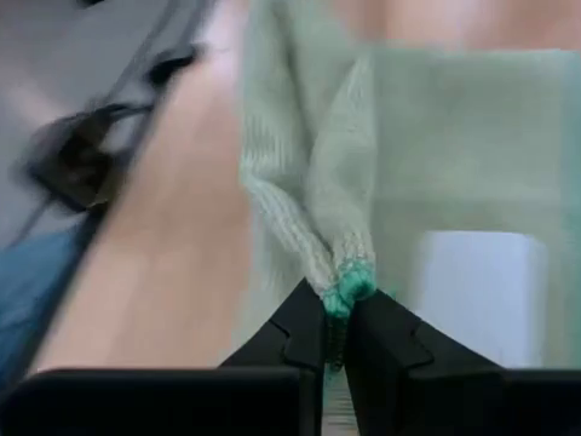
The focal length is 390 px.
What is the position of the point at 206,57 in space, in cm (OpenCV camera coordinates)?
(-7.3, -13.8, 33.8)

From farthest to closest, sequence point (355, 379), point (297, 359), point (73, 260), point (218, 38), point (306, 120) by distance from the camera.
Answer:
point (218, 38) > point (73, 260) > point (306, 120) > point (355, 379) > point (297, 359)

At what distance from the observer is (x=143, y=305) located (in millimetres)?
194

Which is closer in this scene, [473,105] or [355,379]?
[355,379]

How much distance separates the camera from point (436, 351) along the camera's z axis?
0.06 m

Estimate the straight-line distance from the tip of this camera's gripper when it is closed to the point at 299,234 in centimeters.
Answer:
1.7

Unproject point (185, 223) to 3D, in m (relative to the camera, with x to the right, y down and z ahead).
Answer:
(-0.058, 0.003, 0.219)

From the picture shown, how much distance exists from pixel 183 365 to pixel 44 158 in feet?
0.47

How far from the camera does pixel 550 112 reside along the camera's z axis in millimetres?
166

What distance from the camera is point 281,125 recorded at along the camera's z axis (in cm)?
15.5

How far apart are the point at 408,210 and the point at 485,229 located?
3.0 centimetres

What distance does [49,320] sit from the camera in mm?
214

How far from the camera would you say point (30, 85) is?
7.988 feet

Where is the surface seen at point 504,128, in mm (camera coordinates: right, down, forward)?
(92, -38, 168)

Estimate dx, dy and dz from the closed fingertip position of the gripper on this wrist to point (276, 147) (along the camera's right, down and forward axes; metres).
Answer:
(-0.016, -0.045, 0.039)

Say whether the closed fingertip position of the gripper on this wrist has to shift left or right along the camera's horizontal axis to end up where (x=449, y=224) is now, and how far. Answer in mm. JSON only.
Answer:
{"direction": "right", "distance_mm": 52}

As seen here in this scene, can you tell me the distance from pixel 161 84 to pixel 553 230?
31.1cm

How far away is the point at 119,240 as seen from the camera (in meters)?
0.23

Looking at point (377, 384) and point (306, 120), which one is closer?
point (377, 384)

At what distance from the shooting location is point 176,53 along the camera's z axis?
34.5cm

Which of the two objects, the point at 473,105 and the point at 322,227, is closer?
the point at 322,227

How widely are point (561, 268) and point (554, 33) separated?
14.0 centimetres

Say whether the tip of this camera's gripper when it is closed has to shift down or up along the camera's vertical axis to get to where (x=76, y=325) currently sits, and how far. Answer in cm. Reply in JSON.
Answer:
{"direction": "down", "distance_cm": 3.7}

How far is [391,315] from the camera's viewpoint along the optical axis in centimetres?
7.7

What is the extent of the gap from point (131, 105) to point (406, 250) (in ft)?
0.86

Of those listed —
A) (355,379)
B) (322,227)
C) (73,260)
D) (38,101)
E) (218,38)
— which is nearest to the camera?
(355,379)

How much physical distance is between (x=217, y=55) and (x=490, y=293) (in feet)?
0.95
